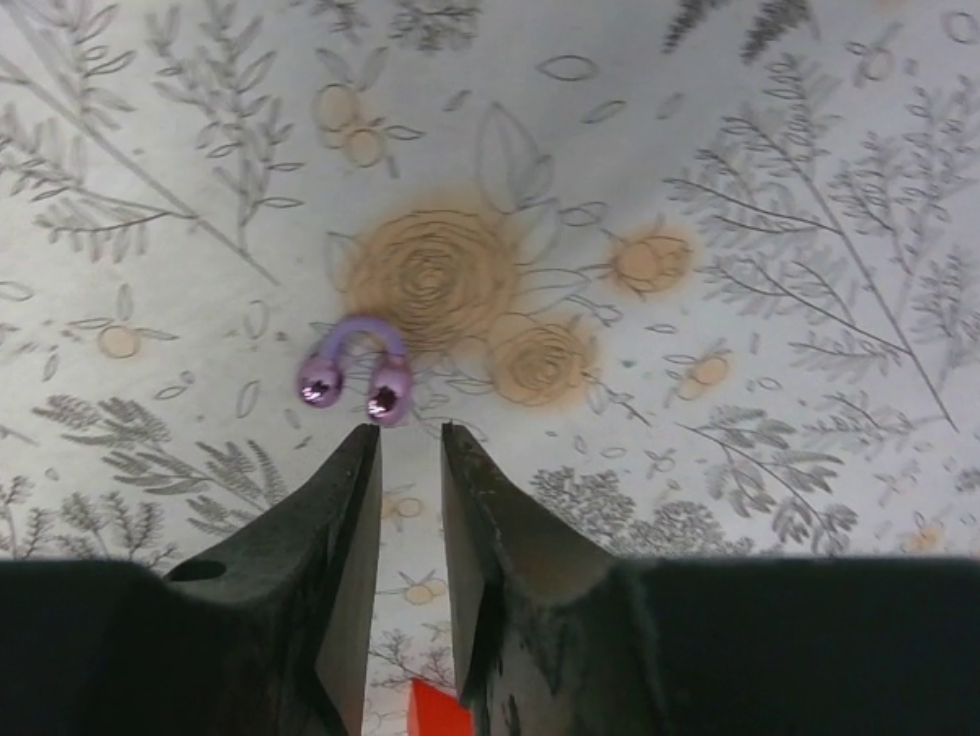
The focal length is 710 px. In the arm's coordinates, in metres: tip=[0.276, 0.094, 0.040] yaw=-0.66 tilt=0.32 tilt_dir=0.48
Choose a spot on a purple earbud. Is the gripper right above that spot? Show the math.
Purple earbud: at (318, 376)
Going straight down, the gripper lands at: (390, 342)
Offset right in the picture ≈ -0.019 m
Offset up in the picture ≈ -0.007 m
Picture right, in the arm's axes = (cos(yaw), sin(yaw)) = (cos(-0.66), sin(-0.66)) = (0.790, -0.613)
Picture up, in the arm's axes = (-sin(yaw), cos(yaw)) = (0.613, 0.790)
Move = offset right · picture right + offset up · picture up = -0.019 · (0.790, -0.613) + (-0.007) · (0.613, 0.790) = (-0.019, 0.006) m
Goal = tip + move = (0.276, 0.094) + (-0.019, 0.006) = (0.257, 0.100) m
Distance to move = √((-0.019)² + 0.006²) = 0.01992 m
Lined up (within 0.02 m)? 0.01992 < 0.02, so yes
